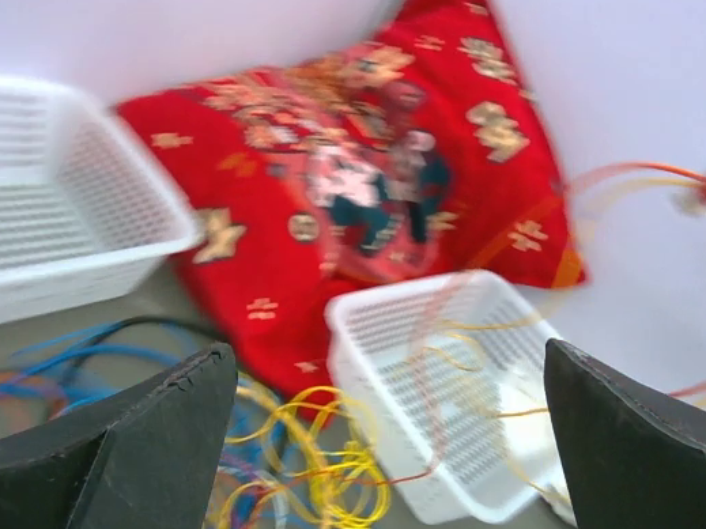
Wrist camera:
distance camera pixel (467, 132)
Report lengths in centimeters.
70 cm.

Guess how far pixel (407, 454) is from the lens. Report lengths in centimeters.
49 cm.

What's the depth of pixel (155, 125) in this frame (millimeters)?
629 mm.

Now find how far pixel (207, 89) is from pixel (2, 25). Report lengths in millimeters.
210 mm.

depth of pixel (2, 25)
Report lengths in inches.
21 in.

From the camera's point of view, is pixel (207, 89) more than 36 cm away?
Yes.

